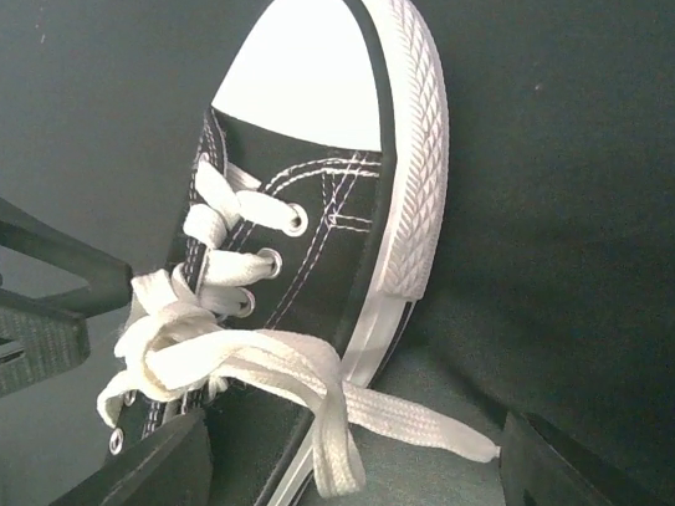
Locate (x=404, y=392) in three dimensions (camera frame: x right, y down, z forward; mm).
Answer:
(20, 42, 146)

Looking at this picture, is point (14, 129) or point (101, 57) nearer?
point (101, 57)

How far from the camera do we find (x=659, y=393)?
0.361 feet

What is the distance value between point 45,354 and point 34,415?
6.81 inches

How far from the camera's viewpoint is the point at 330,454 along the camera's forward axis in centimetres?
10.5

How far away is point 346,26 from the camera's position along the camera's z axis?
0.137 meters

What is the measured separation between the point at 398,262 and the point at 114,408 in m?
0.112

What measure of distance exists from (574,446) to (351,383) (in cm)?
6.3

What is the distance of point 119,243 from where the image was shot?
251 mm

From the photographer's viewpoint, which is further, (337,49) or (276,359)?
(337,49)

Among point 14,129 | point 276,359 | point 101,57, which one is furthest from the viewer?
point 14,129

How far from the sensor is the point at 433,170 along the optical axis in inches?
5.31

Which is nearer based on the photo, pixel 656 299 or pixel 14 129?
pixel 656 299

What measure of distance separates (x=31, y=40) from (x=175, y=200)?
24.6cm

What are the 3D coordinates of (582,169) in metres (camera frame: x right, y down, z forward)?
(0.065, -0.022, 0.129)

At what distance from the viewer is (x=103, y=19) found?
304mm

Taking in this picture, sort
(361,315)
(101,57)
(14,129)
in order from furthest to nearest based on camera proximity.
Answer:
(14,129) → (101,57) → (361,315)

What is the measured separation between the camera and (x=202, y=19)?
242mm

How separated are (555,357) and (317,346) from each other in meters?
0.062

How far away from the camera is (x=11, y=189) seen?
0.344 m

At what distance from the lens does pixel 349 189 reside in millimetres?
132

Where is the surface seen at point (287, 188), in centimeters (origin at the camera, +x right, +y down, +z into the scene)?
(-1.4, -1.8, 13.9)

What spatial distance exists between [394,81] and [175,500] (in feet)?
0.362
